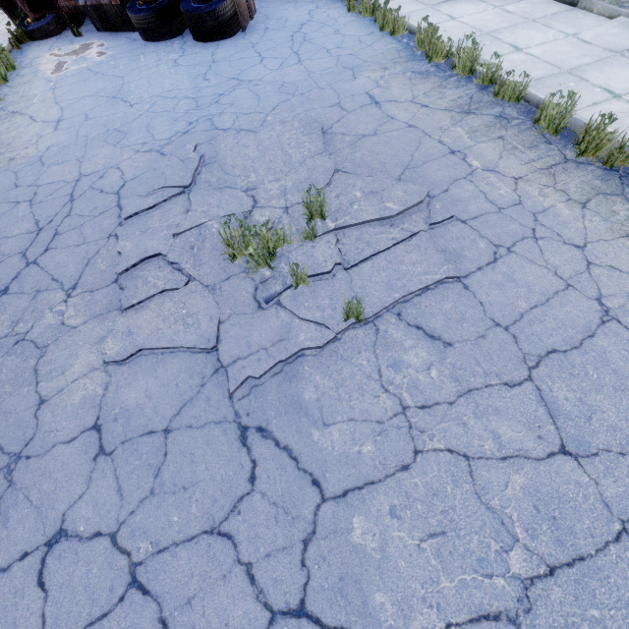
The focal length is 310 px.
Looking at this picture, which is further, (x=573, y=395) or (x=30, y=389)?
(x=30, y=389)

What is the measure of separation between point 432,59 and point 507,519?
22.5 ft

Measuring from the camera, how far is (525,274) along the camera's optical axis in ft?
9.73

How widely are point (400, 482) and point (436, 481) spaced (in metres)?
0.24

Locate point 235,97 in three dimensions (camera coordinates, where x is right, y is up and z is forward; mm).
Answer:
(-1418, 3884, 5637)

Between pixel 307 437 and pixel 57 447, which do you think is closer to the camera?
pixel 307 437

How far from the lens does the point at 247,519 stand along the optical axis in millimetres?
2145

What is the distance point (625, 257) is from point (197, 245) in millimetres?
4298

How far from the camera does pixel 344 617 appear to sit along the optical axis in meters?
1.83

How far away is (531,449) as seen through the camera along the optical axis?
219cm

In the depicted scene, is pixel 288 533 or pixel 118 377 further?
pixel 118 377

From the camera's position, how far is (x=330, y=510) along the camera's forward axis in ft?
6.95

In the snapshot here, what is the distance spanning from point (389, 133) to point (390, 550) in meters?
4.83

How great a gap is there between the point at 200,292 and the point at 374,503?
244 cm

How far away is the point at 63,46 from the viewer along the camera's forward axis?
8383 millimetres

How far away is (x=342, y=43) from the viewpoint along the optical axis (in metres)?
6.45

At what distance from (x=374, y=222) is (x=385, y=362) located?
67.1 inches

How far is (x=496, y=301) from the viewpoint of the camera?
2.85m

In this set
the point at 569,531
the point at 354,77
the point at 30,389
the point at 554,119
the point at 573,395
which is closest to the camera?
the point at 569,531

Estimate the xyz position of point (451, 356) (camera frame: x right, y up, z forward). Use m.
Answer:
(1.14, -0.35, 2.61)

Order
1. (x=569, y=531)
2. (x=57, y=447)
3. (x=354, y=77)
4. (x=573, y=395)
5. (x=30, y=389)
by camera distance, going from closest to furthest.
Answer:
1. (x=569, y=531)
2. (x=573, y=395)
3. (x=57, y=447)
4. (x=30, y=389)
5. (x=354, y=77)

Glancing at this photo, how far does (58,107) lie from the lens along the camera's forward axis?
20.5 feet

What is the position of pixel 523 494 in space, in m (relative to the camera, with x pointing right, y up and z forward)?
(1.36, -1.18, 2.05)
